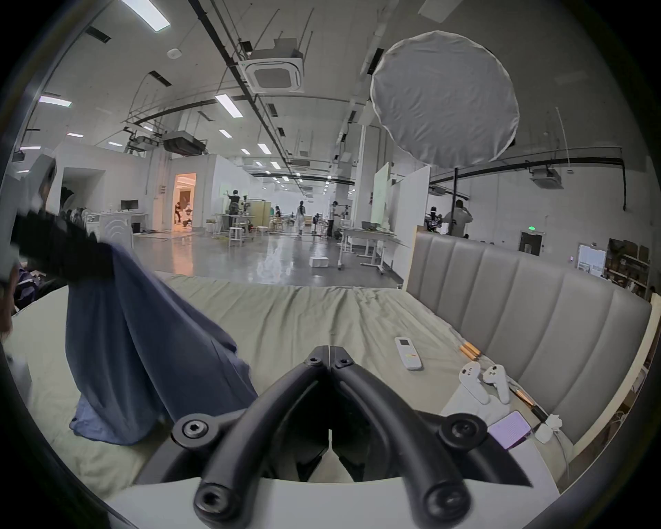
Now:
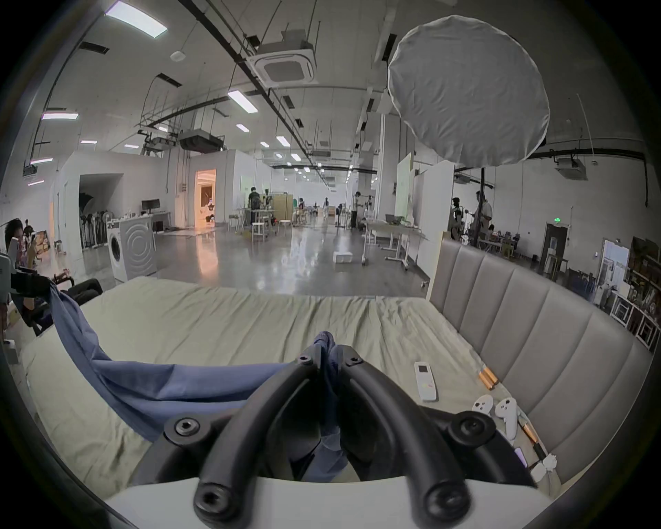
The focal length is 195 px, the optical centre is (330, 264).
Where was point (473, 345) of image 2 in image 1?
[452, 324]
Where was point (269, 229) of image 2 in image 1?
[245, 235]
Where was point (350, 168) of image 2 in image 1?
[328, 179]
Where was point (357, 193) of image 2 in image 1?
[335, 203]
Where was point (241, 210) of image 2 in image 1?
[219, 215]
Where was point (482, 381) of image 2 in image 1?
[464, 353]
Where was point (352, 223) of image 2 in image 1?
[329, 232]
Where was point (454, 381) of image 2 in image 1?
[437, 354]
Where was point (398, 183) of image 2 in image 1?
[375, 192]
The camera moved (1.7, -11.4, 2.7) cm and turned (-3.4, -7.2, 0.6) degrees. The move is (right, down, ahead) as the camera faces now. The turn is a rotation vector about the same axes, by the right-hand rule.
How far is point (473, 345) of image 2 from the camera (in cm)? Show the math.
Match in image 1: (452, 324)
Lens distortion: too large to triangulate
Depth by eye ≈ 57.4 cm
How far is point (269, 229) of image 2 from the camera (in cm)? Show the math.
Match in image 1: (245, 235)
Lens distortion: small
Corrected for the turn = (245, 235) rotated by (3.4, 7.2, -0.6) degrees = (272, 225)
Parallax in y = 225 − 229 = -4 px, too small to triangulate
Depth by eye ≈ 587.2 cm
